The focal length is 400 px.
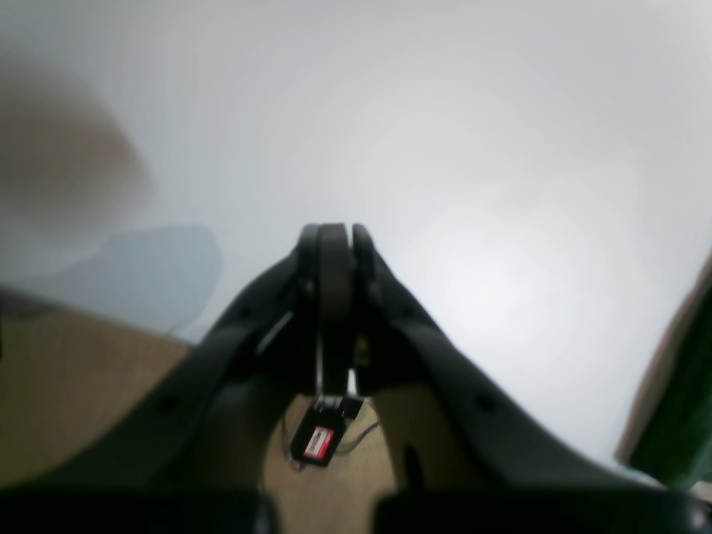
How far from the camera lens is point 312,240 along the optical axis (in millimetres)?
110

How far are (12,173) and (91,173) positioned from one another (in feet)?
0.09

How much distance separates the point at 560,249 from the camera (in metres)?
0.23

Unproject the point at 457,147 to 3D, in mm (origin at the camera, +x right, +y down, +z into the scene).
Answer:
(49, -58, 198)

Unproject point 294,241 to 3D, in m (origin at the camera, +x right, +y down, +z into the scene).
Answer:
(-0.028, -0.012, 0.182)

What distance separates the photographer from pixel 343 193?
185mm

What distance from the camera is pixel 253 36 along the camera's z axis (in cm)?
16.3

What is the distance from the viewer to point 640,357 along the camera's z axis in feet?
0.86

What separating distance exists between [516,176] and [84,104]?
0.645ft

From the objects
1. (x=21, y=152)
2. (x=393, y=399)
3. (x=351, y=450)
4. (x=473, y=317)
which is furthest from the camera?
(x=351, y=450)

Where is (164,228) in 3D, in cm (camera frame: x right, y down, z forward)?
(-8.1, -1.6, 16.5)

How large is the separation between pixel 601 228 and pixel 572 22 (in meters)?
0.11

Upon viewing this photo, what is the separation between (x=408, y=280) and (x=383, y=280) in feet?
0.35

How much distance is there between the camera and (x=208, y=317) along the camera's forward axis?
6.94 inches

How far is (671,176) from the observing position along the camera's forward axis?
24.2 cm

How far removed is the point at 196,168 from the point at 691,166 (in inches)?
10.80

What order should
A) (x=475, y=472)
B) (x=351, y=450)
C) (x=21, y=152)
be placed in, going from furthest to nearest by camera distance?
(x=351, y=450) > (x=21, y=152) > (x=475, y=472)

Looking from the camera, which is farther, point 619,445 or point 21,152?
point 619,445

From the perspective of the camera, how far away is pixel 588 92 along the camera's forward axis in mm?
215

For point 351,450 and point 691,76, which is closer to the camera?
point 691,76

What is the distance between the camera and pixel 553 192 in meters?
0.22

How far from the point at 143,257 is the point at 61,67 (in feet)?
0.25
